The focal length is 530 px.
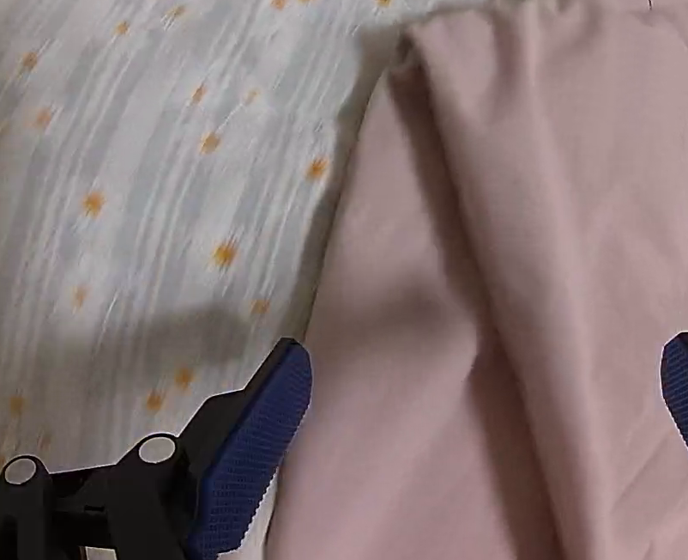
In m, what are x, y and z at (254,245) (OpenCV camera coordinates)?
(-0.025, -0.009, 0.148)

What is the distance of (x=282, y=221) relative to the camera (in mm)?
152

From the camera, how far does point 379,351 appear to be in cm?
14.8

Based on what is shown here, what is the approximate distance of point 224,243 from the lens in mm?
144

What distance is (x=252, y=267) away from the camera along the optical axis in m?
0.148

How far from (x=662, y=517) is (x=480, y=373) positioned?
11.9 centimetres

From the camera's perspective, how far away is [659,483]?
0.179 m

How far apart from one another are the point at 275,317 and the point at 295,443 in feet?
0.118

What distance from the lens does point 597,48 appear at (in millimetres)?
167

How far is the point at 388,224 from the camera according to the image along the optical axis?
0.151 metres

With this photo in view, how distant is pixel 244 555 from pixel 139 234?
9.5 cm

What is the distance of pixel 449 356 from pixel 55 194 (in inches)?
4.60

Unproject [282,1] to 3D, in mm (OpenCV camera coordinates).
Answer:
(-23, -84, 148)

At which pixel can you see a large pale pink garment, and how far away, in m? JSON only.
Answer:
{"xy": [587, 232], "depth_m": 0.164}

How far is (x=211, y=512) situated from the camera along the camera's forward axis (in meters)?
0.075

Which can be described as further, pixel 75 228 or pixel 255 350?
pixel 255 350

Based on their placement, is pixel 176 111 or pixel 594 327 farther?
pixel 594 327
